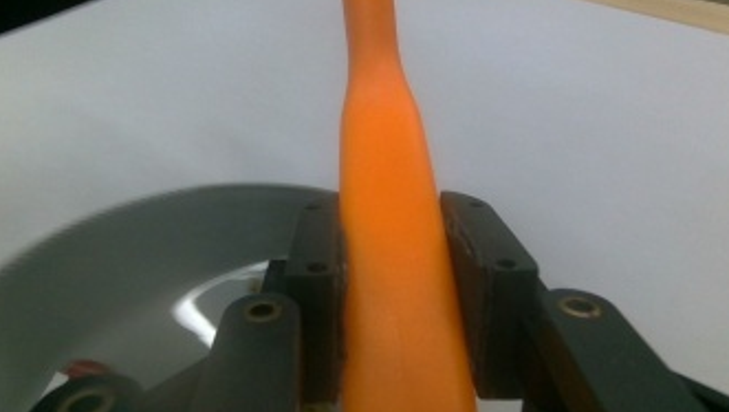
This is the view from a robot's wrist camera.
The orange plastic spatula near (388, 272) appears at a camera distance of 91 mm.
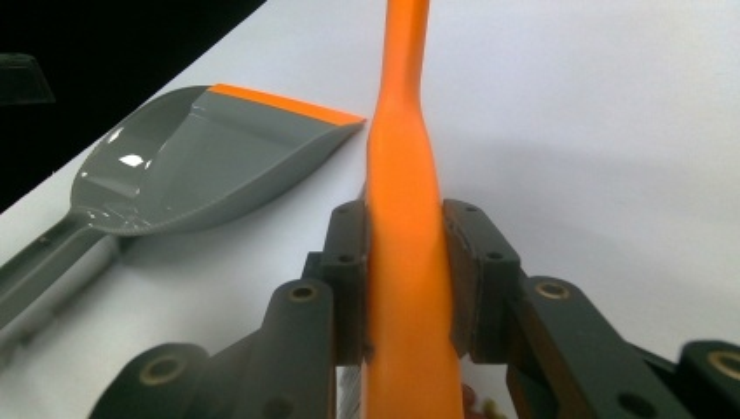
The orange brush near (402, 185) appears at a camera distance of 93 mm.
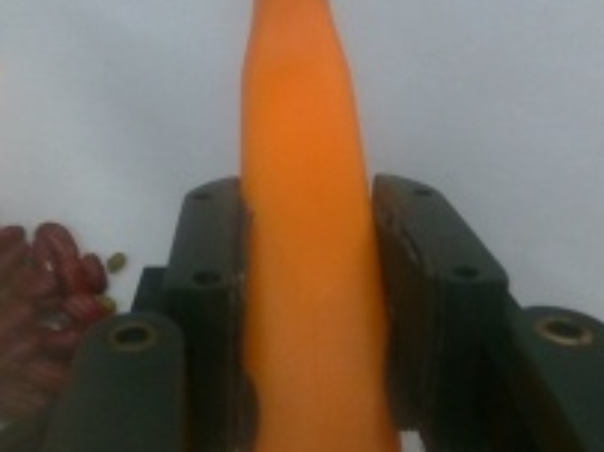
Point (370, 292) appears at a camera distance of 92 mm.
